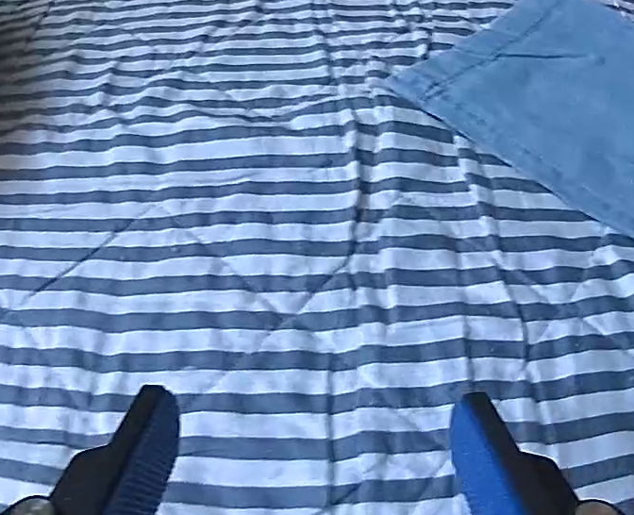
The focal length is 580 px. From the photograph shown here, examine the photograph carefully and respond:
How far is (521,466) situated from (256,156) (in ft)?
1.002

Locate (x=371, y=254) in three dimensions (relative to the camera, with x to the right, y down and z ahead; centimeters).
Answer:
(3.0, -0.2, 32.1)

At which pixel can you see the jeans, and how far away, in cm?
[593, 91], 40.5 cm

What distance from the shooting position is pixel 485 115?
38.8 centimetres

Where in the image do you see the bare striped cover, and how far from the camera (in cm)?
[215,214], 34.0 cm

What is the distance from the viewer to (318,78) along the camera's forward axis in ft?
1.375

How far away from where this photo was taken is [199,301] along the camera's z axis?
0.993 feet

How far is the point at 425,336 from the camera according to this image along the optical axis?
0.288 metres

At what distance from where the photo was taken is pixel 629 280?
1.000 feet

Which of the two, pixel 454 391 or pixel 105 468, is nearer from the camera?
pixel 105 468

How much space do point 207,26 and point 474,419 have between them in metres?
0.447

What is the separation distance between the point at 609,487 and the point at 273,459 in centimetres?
16.1

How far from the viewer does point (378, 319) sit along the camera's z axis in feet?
0.964

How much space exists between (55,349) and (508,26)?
0.431 meters

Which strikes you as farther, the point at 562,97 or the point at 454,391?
the point at 562,97

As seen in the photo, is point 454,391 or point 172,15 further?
point 172,15

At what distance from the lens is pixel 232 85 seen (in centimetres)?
41.6

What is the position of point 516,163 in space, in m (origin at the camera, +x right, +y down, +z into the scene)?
(0.131, -0.061, 0.361)

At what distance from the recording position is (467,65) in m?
0.424
